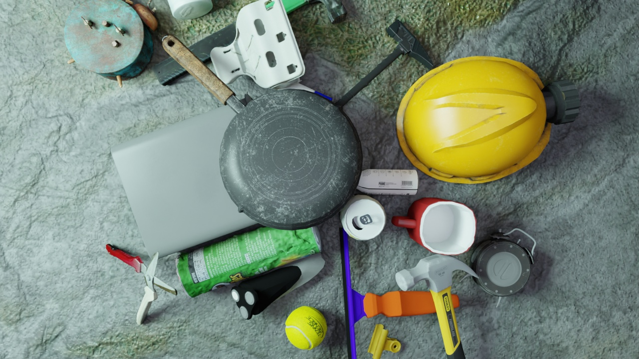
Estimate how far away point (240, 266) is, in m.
0.69
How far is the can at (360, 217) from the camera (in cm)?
69.4
